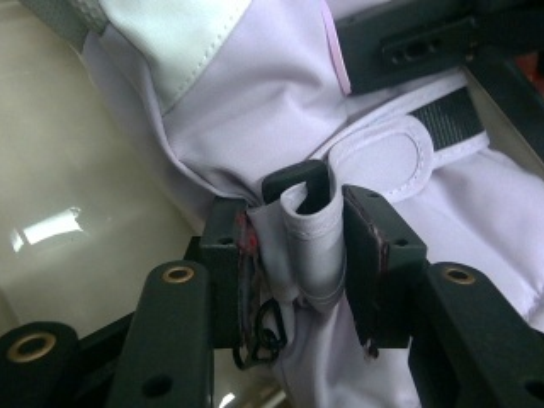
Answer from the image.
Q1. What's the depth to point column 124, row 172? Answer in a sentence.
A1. It's roughly 6 in from the lens.

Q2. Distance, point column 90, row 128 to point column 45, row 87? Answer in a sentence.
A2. I'd say 1 in.

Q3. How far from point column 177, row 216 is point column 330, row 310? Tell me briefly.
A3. About 4 in apart.

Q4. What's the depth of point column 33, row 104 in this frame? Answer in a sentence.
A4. Its depth is about 6 in.

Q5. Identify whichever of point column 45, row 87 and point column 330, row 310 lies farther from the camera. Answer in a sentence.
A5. Point column 45, row 87 lies farther out.

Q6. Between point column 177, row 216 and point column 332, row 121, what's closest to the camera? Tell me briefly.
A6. Looks like point column 332, row 121.

